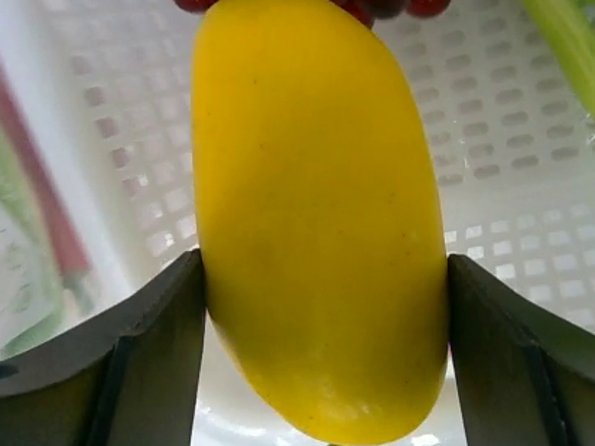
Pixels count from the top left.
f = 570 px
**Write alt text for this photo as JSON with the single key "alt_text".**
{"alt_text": "A black gripper holding a smooth yellow oblong object over a white container with holes in it"}

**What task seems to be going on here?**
The gripper seems to be picking up an item from a basket or placing it there.

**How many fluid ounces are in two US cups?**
16 fluid ounces

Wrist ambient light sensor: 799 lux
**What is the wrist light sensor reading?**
799 lux

**Straight-line distance, the surface at (348, 331) to the tray at pixel (561, 202)?**
Around 135 mm.

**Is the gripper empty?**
No, it has something between its fingers.

**what is distance between the point at pixel (315, 173) and the surface at (111, 341)**
Looks like 63 mm.

**How far away does the point at pixel (315, 173) sit from the point where this was shot?**
About 136 mm.

